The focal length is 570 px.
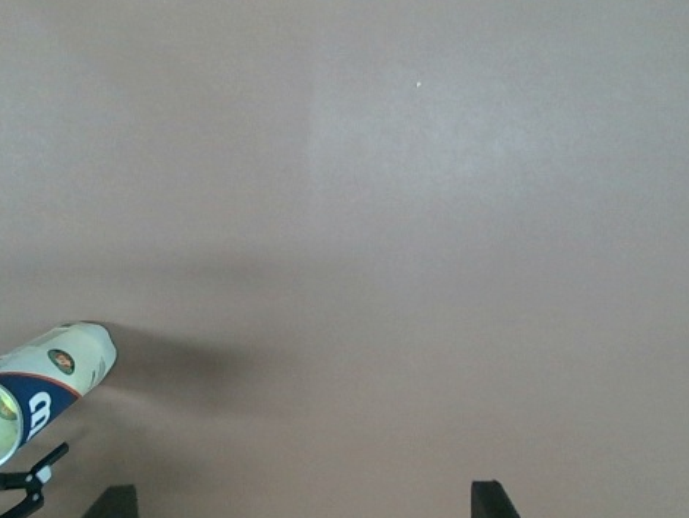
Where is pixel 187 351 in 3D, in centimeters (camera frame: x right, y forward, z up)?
(-17.6, 63.2, -10.5)

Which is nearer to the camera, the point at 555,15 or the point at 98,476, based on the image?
the point at 555,15

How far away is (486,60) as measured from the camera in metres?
0.596

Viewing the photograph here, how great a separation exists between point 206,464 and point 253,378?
0.121 meters

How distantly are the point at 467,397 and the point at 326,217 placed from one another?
259mm

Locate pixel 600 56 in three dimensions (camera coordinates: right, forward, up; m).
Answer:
(0.266, 0.595, 0.210)

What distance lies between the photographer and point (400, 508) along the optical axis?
2.160 feet

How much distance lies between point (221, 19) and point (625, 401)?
0.611 metres

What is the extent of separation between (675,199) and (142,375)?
0.620 metres

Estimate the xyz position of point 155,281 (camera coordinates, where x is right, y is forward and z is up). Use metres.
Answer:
(-0.208, 0.622, -0.025)

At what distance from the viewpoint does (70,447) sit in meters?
0.645

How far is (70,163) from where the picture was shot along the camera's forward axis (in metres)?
0.605

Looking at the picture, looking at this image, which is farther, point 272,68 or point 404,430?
point 404,430

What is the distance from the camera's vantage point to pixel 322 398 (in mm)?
640

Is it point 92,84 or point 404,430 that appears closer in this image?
point 92,84

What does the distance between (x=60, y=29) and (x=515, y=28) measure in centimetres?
46.8

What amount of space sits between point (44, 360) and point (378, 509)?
404mm

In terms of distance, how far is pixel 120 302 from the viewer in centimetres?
62.5

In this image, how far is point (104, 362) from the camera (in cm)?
59.5

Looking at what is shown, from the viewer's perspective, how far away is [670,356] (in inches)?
25.03

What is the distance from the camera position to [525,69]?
59.7 centimetres
